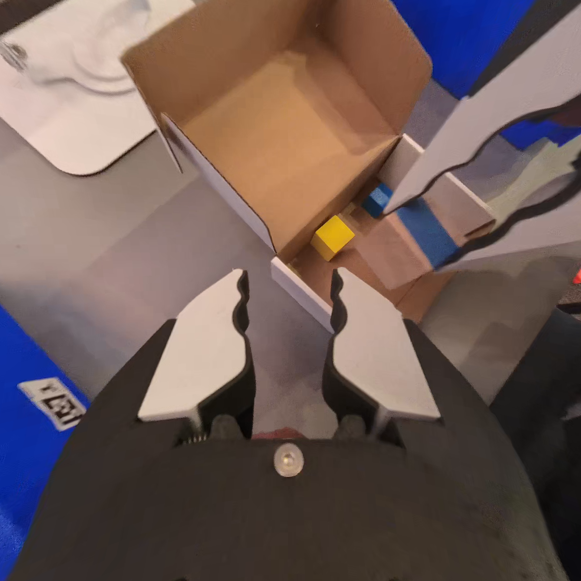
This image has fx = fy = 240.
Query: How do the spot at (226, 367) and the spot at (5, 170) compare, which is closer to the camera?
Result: It looks like the spot at (226, 367) is nearer.
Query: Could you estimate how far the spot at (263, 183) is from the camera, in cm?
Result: I'd estimate 17.4 centimetres.
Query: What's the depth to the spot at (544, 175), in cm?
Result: Around 27.5 centimetres.
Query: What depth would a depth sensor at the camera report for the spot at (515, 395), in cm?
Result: Looks like 22.4 centimetres.
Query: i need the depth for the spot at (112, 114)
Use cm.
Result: It's 23.3 centimetres away.
